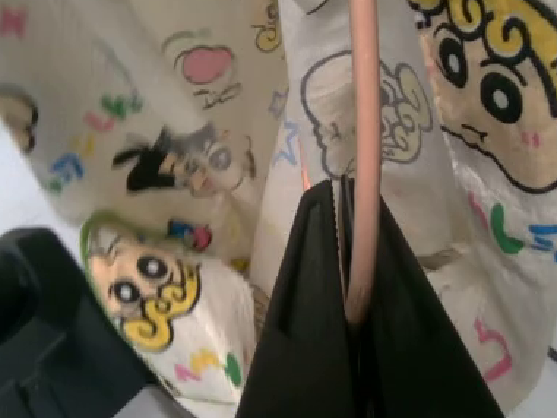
**What distance separates the point at x=135, y=395 from the camera? In millimeters, please. No need to be exact. Tell me briefly.**
360 mm.

**Estimate the camera's range to the point at x=37, y=358. In millimeters, please. No need to be exact. Tell me briefly.**
Roughly 388 mm.

**Distance of the point at x=19, y=329 from the lens? In millimeters, please. No need to be exact. Tell me briefly.**
Looks like 396 mm.

**What's the distance from my viewpoint to the point at x=46, y=243? In millimeters, please. No need to be exact. Tell me briefly.**
Close to 444 mm.

**For this image, determine the depth of the point at x=53, y=370. In millimeters, please. No need to be exact. Answer in a sentence.**
I'd estimate 382 mm.

